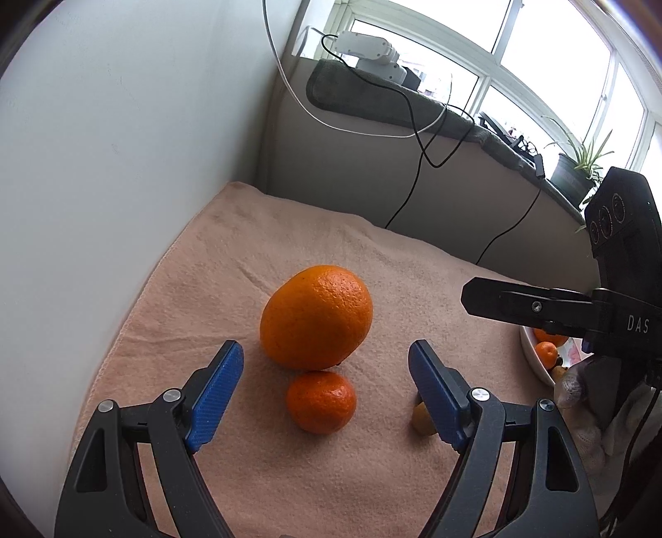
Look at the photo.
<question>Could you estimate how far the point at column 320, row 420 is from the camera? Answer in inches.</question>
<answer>around 4.8 inches</answer>
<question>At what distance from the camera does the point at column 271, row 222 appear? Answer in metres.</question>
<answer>around 0.267 metres</answer>
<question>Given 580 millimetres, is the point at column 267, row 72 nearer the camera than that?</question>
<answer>yes</answer>
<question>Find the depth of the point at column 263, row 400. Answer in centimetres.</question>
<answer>around 14.1 centimetres</answer>
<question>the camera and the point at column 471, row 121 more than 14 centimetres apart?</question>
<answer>yes</answer>
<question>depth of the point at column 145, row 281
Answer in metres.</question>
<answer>around 0.159 metres</answer>
